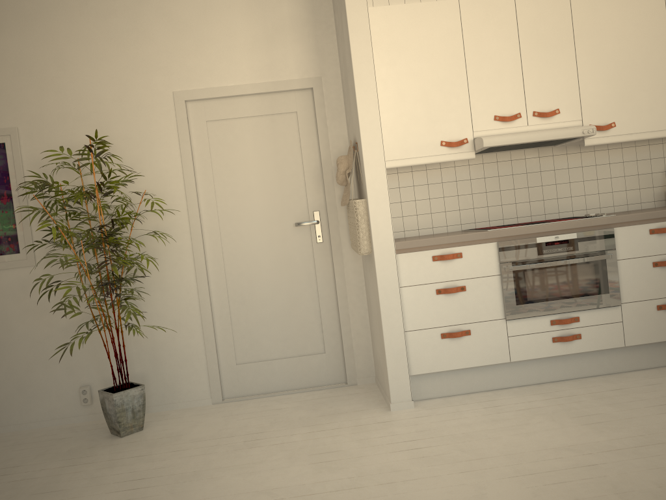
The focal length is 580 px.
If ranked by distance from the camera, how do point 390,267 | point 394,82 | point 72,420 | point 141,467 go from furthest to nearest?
point 72,420 > point 394,82 > point 390,267 > point 141,467

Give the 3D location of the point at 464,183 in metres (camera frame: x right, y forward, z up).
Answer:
(0.87, 3.83, 0.41)

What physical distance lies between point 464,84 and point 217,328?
2184mm

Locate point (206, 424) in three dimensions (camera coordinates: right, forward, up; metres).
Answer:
(-0.74, 3.36, -1.04)

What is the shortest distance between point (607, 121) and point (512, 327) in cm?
141

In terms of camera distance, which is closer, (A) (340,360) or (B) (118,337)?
(B) (118,337)

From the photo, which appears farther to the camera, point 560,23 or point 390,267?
point 560,23

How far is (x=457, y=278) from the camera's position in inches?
129

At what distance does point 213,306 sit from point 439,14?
2.30 meters

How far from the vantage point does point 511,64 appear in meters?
3.49

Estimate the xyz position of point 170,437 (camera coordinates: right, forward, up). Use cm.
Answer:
(-91, 322, -107)

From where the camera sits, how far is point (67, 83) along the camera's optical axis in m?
3.65

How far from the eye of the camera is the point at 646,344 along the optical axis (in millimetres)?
3419

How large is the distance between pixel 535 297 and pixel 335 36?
2.06 m

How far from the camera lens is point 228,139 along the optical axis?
12.3 feet

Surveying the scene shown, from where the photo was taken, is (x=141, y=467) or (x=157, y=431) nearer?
(x=141, y=467)

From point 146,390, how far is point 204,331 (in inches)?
21.0

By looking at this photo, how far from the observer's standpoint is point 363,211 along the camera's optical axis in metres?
3.22

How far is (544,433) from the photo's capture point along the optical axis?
105 inches

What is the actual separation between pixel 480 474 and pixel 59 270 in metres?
2.80

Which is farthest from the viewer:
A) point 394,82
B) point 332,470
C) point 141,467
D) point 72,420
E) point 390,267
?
point 72,420

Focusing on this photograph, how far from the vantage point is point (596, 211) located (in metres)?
3.90

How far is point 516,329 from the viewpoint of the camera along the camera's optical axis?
3.31 m
